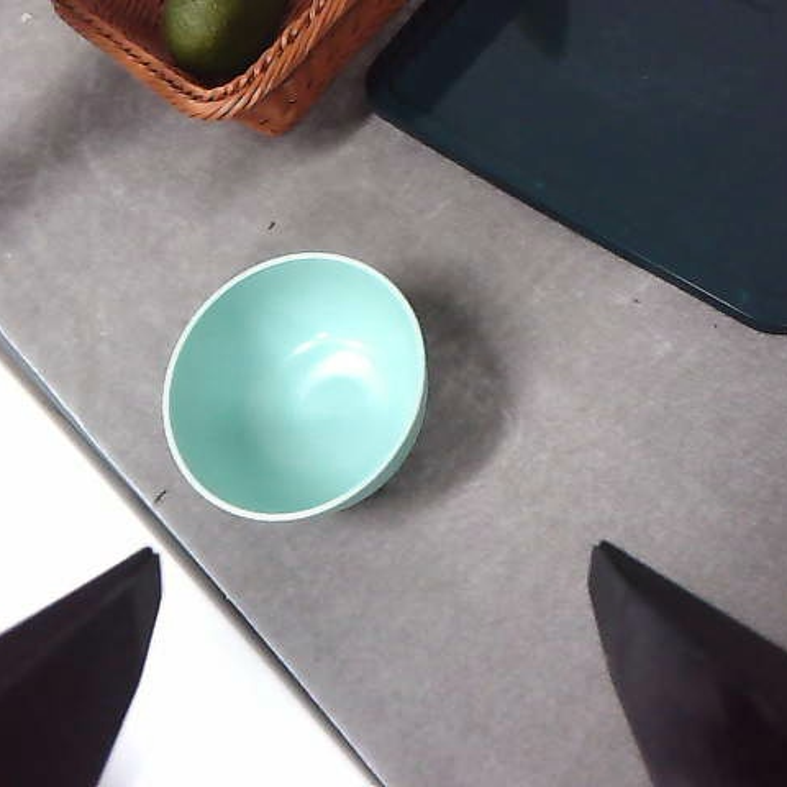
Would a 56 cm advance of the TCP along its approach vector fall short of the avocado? no
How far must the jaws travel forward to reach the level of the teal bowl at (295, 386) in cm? roughly 24.0 cm
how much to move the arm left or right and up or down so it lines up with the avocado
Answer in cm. left 8.8 cm, up 11.2 cm
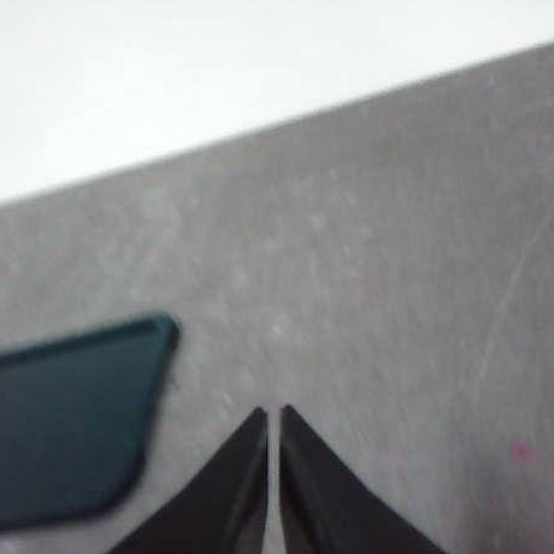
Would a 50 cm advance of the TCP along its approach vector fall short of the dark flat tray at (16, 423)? no
